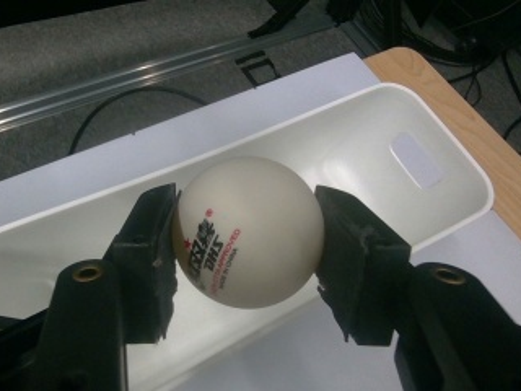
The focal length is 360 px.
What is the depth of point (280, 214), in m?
0.084
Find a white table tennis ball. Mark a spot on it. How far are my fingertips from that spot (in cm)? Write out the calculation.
Where the fingertips would meet: pixel (237, 215), depth ~ 11.2 cm
White table tennis ball: pixel (249, 225), depth ~ 8.1 cm
Ahead = object depth - fingertip depth = 8.1 - 11.2 = -3.1 cm
Right of the fingertips ~ 0.0 cm
Down from the fingertips ~ 0.0 cm
Distance = sqrt(ahead**2 + right**2 + down**2) = sqrt((-3.1)**2 + 0.0**2 + 0.0**2) = 3.1 cm
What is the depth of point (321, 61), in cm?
127.0
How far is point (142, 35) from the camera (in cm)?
126.5
